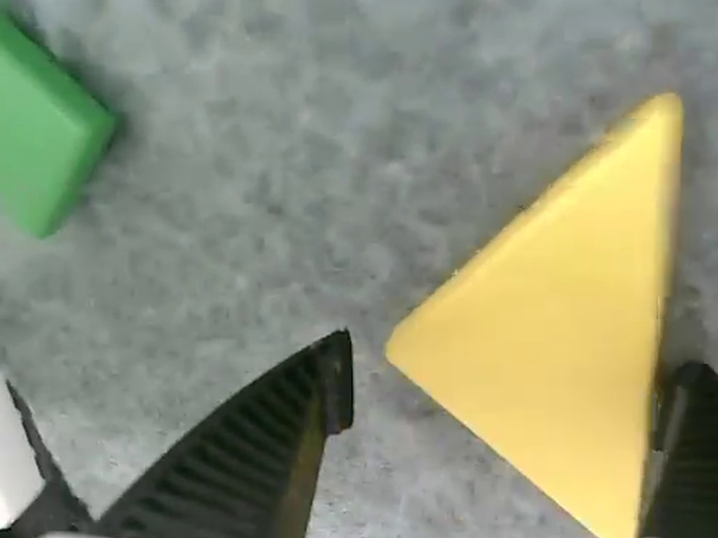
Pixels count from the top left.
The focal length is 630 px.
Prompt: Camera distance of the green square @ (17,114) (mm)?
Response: 123 mm

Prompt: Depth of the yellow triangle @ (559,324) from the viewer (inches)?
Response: 4.2 in

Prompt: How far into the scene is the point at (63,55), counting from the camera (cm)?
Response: 12.5 cm

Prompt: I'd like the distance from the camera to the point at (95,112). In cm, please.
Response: 12.2 cm

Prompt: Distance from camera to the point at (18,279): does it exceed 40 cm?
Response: Nope

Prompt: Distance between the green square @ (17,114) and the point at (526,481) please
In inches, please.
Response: 5.1 in

